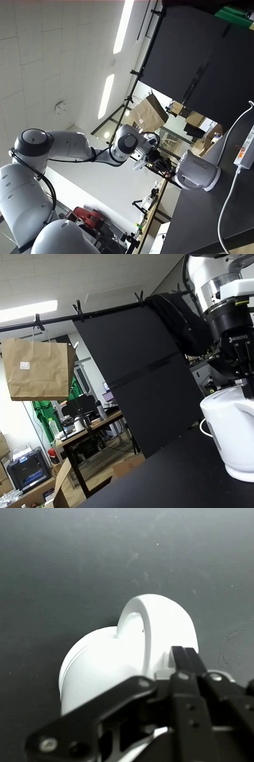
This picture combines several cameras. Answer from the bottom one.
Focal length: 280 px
Looking through the camera, the spot at (19,690) is about 34 cm away.
The spot at (92,546) and the spot at (4,517) are 9 cm apart.
Seen from the camera, the spot at (253,616) lies at a depth of 38 cm.
Of the spot at (4,517) and the spot at (208,660), the lower depth value goes to the spot at (4,517).
Comparing how far the spot at (100,578) and the spot at (182,678) are from the camera, the nearer is the spot at (182,678).
The spot at (182,678) lies at a distance from the spot at (19,690) of about 26 cm.
From the viewpoint of this photo, the spot at (92,546) is 31 cm away.
